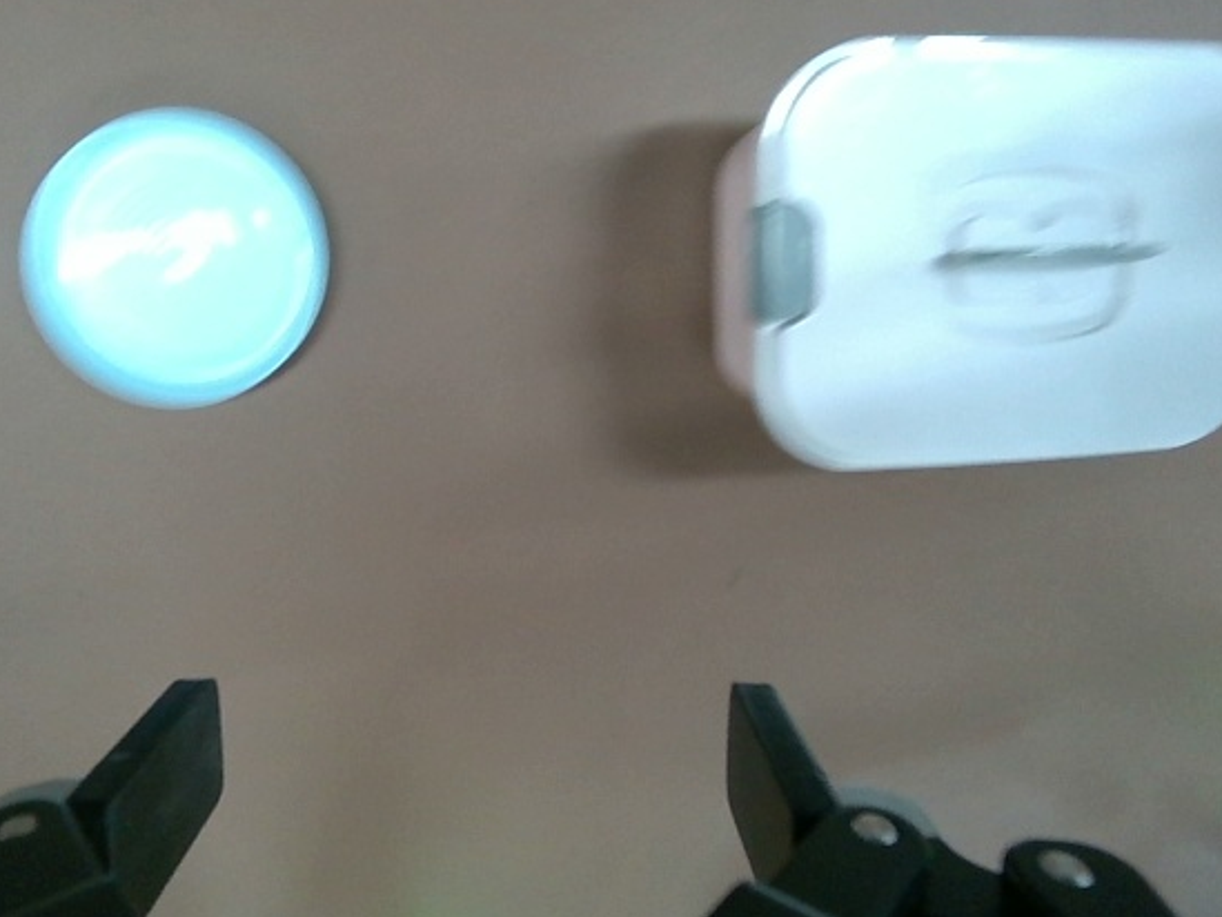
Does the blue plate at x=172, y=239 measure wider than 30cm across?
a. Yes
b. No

b.

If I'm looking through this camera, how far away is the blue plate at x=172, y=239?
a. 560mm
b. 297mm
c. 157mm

a.

